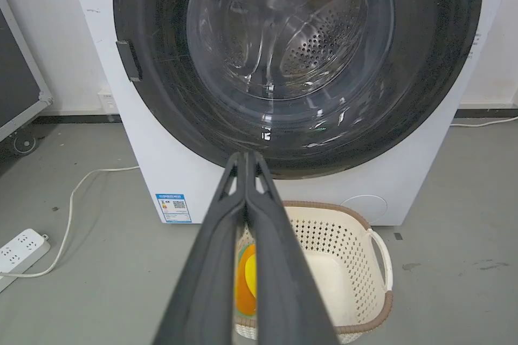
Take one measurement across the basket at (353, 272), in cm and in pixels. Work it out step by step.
Real size ≈ 23.0 cm
Edges: (326, 204), (376, 327)
Size in pixels = √((376 - 326)² + (327 - 204)²) = 133 px
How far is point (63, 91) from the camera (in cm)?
109.1
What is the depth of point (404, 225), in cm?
67.5
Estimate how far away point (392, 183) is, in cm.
54.9
